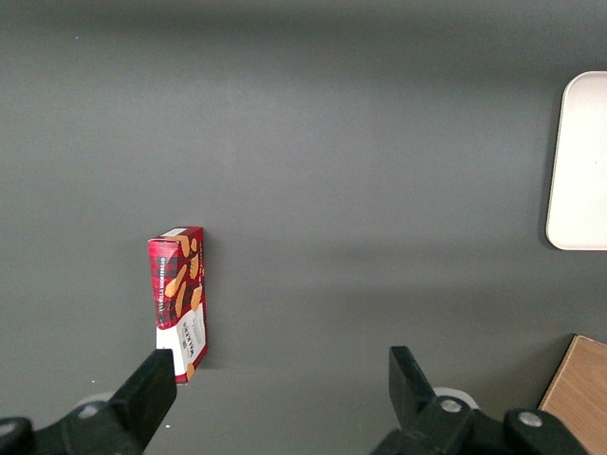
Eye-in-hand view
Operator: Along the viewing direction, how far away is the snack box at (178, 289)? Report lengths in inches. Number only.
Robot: 18.5
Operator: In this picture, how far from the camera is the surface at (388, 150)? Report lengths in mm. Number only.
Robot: 530
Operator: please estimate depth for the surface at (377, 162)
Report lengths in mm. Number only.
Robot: 533
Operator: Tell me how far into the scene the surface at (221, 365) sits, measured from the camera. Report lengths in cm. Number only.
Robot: 57.9
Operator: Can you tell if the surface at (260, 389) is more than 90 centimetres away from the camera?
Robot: no
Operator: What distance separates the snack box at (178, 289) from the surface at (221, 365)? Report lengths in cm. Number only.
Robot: 17.7
